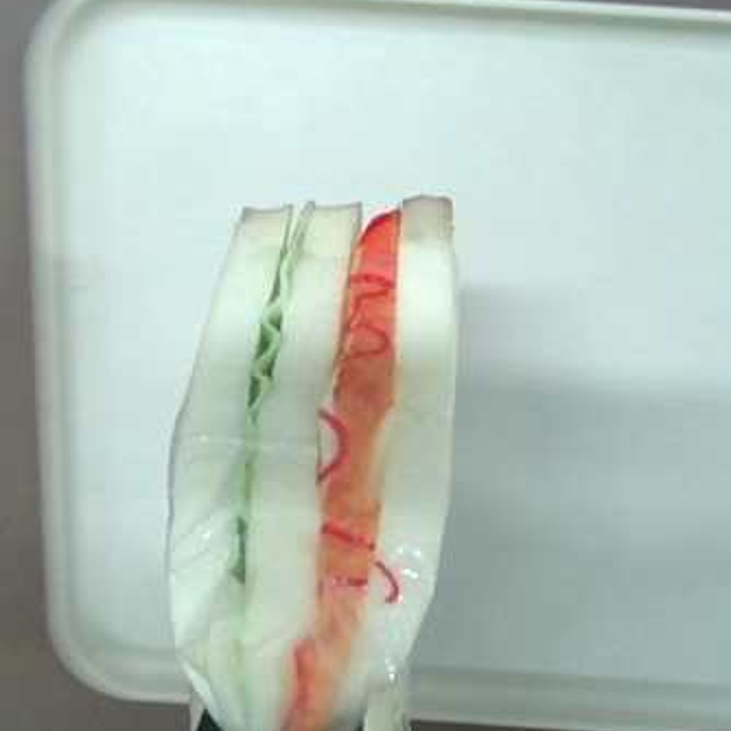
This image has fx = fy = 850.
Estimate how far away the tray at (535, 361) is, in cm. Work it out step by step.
Physical size ≈ 27.2 cm
Edge pixels: (513, 725), (557, 2)
Apparent size = √((557 - 513)² + (725 - 2)²) = 724 px
Depth = focal length × physical size / apparent size = 850 × 27.2 / 724 = 31.9 cm
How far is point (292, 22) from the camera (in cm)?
28.4
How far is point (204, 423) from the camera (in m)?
0.139
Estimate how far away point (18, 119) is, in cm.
29.7
